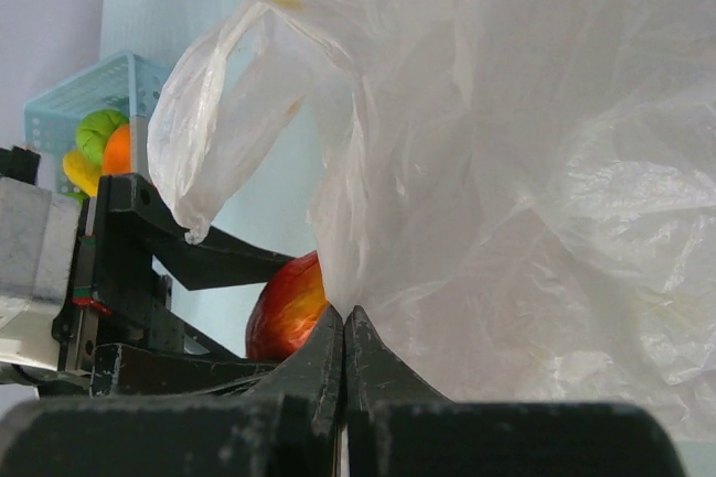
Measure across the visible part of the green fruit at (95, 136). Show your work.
Real span ≈ 6.3 cm
Opposite edges: (84, 154), (112, 109)
Span in the image = √((112 - 84)² + (154 - 109)²) = 53 px
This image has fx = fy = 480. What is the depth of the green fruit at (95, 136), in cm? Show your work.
Depth = focal length · real span / span in the image = 480 · 6.3 / 53 = 57.1 cm
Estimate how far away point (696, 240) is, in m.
0.248
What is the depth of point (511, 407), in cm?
3.4
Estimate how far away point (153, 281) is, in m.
0.261
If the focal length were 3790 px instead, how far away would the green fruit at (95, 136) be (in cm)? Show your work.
Depth = focal length · real span / span in the image = 3790 · 6.3 / 53 = 450.5 cm
